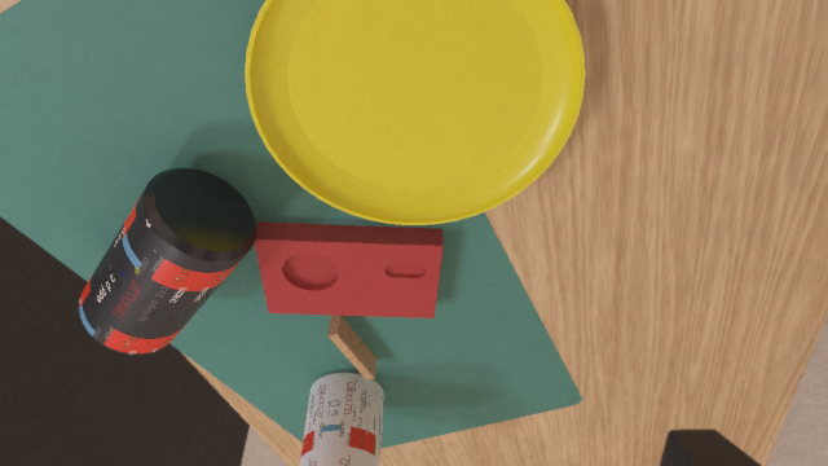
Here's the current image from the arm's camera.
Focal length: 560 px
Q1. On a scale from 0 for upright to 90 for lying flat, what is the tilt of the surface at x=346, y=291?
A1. 90 deg

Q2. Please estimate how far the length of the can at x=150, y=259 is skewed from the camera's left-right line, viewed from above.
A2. 51 deg

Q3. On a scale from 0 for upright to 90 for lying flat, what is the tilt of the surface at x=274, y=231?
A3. 0 deg

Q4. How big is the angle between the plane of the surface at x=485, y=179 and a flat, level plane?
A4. 20 deg

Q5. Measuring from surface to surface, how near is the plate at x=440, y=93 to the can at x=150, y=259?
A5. 3.6 cm

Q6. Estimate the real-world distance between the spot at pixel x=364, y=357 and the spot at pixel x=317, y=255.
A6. 11.9 cm

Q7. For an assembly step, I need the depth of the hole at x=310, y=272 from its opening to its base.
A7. 0.6 cm

